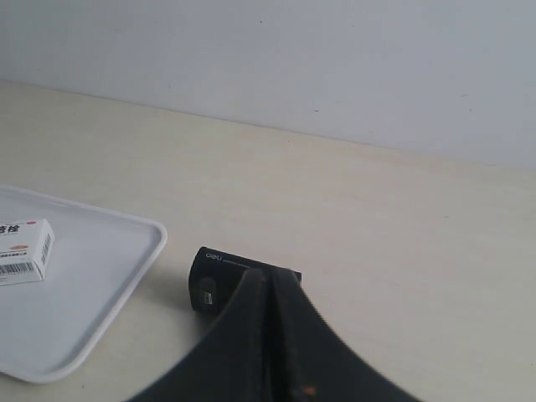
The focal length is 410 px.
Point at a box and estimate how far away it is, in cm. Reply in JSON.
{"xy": [27, 240], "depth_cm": 40.7}
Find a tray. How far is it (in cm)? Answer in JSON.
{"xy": [54, 318], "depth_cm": 37.5}
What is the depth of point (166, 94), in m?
0.69
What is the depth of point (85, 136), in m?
0.63
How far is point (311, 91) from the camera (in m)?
0.61
